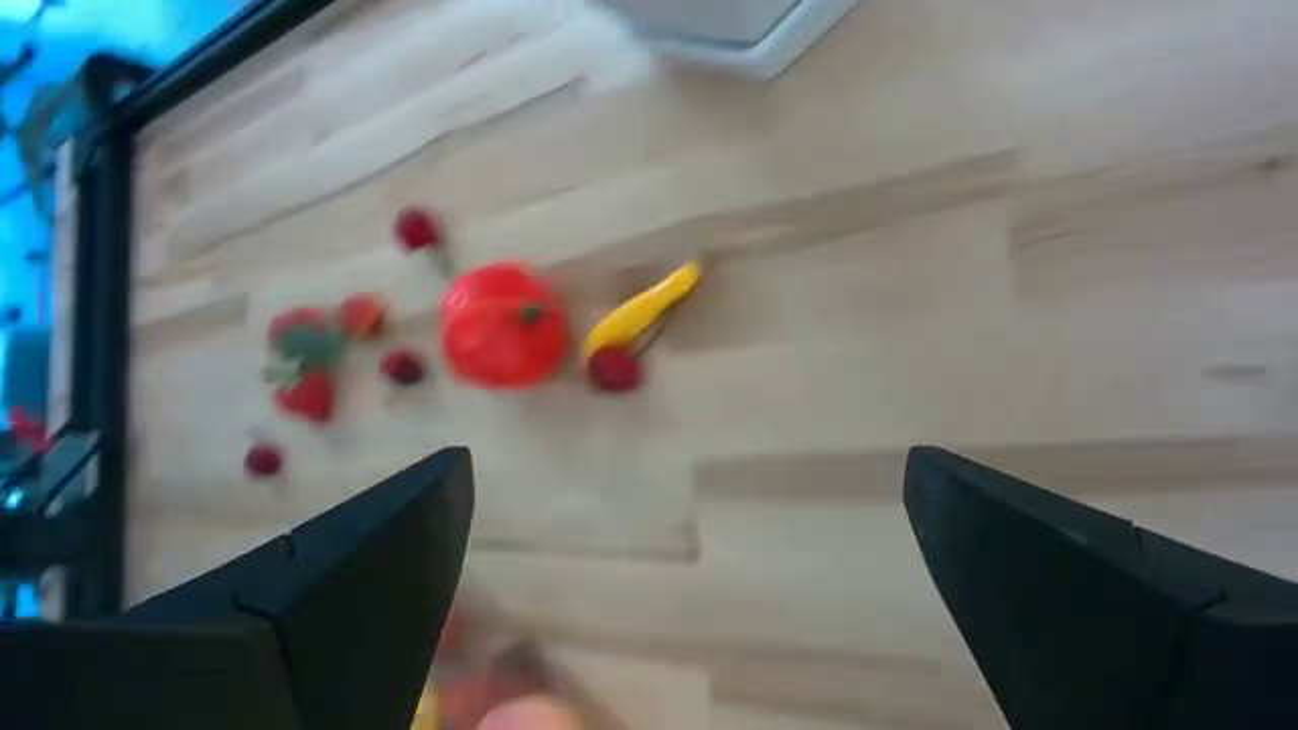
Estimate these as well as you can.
> Does the red pepper-like fruit @ (508, 333) surpass 30 mm in width? Yes or no?
yes
